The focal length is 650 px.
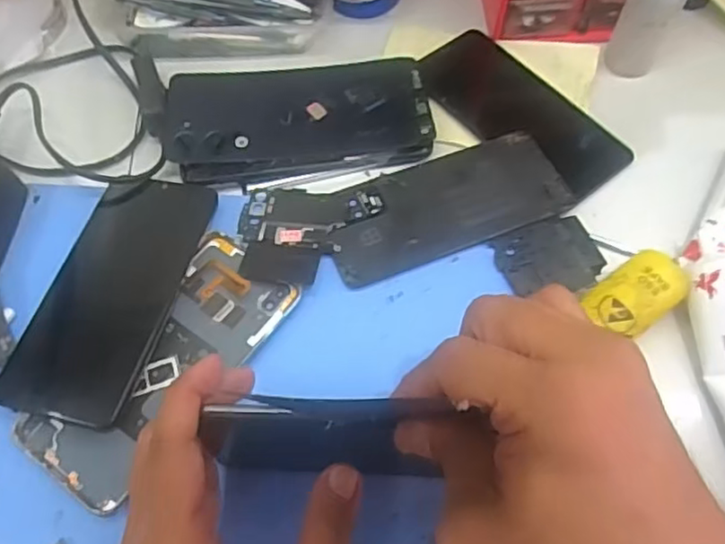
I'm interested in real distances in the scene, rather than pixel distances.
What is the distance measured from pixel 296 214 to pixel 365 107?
93 mm

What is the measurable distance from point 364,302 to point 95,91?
0.839ft

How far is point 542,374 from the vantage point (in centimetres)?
19.9

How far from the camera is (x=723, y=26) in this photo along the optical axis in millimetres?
511

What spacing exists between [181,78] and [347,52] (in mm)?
127

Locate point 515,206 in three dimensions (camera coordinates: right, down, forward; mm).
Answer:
(97, -42, 409)

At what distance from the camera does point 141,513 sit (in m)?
0.25

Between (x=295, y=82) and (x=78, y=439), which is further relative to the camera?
(x=295, y=82)

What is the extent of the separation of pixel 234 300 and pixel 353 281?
0.232ft

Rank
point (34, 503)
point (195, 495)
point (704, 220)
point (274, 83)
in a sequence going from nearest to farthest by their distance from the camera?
1. point (195, 495)
2. point (34, 503)
3. point (704, 220)
4. point (274, 83)

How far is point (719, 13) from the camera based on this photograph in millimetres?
513

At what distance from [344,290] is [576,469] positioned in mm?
210

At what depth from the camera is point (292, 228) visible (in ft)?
1.32

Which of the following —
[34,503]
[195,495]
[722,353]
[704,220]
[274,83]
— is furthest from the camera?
[274,83]

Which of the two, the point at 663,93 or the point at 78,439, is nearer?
the point at 78,439

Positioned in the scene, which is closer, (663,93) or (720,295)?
(720,295)

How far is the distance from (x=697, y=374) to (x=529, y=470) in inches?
8.79

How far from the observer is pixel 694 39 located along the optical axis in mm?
498

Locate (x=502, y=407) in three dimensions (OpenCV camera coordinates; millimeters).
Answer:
(44, 43, 204)

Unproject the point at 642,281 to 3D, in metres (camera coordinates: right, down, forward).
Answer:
(0.156, 0.005, 0.359)

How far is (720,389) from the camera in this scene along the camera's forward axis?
0.35 metres

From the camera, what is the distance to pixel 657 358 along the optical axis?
388mm

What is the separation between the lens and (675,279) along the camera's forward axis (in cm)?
36.0
